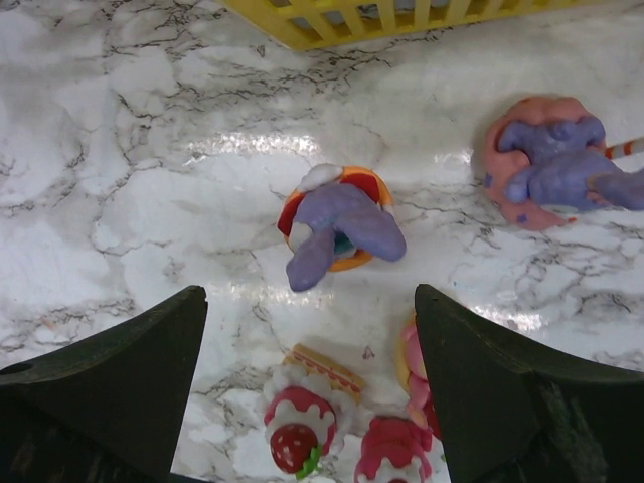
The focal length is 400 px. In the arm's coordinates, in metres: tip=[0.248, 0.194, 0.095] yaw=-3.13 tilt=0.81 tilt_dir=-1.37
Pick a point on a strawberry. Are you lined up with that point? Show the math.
Strawberry: pixel (299, 431)
Where the gripper would land if lowered straight down: (341, 266)
Gap right in the image ~ -0.011 m
Gap up in the image ~ -0.068 m
Image right, in the arm's axes = (cos(yaw), sin(yaw)) = (cos(-3.13), sin(-3.13)) = (-1.000, -0.012)
Image up, in the arm's axes = (-sin(yaw), cos(yaw)) = (0.012, -1.000)
Move = gap right * image right + gap up * image up = -0.011 * (-1.000, -0.012) + (-0.068) * (0.012, -1.000) = (0.010, 0.068) m
Target = tip + move = (0.248, 0.194) + (0.010, 0.068) = (0.258, 0.262) m
Distance to move = sqrt(0.010**2 + 0.068**2) = 0.069 m
Lined up (within 0.02 m)? 0.069 >= 0.02, so no
